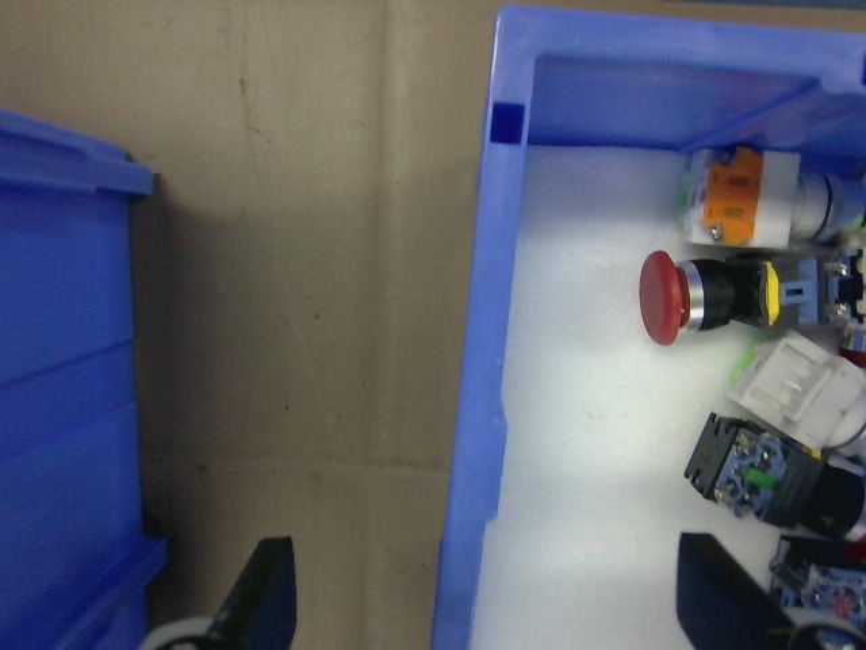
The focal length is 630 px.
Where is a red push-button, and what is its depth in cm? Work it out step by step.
Pixel: (671, 297)
Edge pixels: (662, 251), (662, 344)
Size in the image = 344 - 251 = 93 px
Actual size ~ 3.7 cm
Distance = focal length * actual size / size in the image = 630 * 3.7 / 93 = 25.1 cm
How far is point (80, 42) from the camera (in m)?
0.293
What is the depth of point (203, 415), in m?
0.314
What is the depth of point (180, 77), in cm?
29.4
